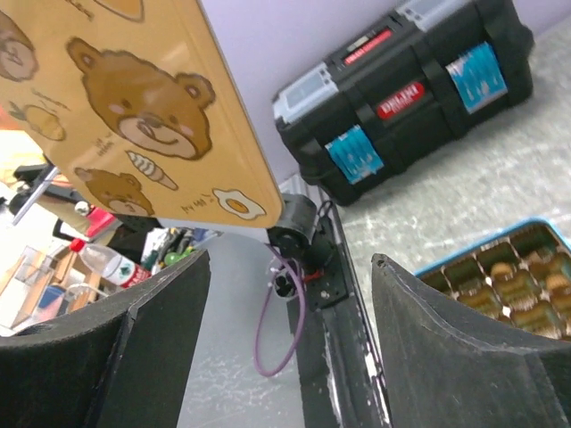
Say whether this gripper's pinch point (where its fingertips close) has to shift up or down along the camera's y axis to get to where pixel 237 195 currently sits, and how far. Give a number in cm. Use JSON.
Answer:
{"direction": "up", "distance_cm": 3.0}

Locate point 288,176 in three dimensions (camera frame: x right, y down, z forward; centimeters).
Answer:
(0.8, -8.9, 93.6)

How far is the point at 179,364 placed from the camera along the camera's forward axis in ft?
0.39

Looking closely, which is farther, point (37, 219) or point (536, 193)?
point (37, 219)

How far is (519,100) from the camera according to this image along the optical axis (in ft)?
2.06

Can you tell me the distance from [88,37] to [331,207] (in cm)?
60.8

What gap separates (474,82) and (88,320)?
0.63 metres

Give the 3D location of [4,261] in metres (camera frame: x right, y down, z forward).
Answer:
(-1.776, 0.302, 2.514)

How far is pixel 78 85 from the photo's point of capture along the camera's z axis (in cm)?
21.9

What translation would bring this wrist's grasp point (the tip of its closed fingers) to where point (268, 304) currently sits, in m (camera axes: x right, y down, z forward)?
(-0.032, 0.147, 0.558)

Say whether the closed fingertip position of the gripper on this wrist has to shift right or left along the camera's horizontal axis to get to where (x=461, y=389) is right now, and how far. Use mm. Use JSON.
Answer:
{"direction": "right", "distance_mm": 28}

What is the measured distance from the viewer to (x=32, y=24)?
7.82 inches

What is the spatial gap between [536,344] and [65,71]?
9.61 inches

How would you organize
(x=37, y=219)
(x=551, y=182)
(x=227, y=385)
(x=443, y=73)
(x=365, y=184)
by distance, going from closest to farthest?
(x=551, y=182) < (x=443, y=73) < (x=227, y=385) < (x=365, y=184) < (x=37, y=219)

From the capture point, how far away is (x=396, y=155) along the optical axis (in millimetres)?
664

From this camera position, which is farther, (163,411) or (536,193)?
(536,193)

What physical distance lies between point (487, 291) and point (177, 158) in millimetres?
387

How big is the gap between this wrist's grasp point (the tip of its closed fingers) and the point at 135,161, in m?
0.16

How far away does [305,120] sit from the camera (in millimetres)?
628

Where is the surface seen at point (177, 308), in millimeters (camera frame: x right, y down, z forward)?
(-31, 27, 113)

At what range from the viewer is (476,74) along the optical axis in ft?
1.86

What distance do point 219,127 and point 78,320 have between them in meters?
0.14

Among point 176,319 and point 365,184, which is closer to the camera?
point 176,319

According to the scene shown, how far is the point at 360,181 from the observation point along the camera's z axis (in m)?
0.70

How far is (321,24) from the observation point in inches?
28.54

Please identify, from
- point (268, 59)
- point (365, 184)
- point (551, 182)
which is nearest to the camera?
point (551, 182)

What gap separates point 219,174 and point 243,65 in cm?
59.7
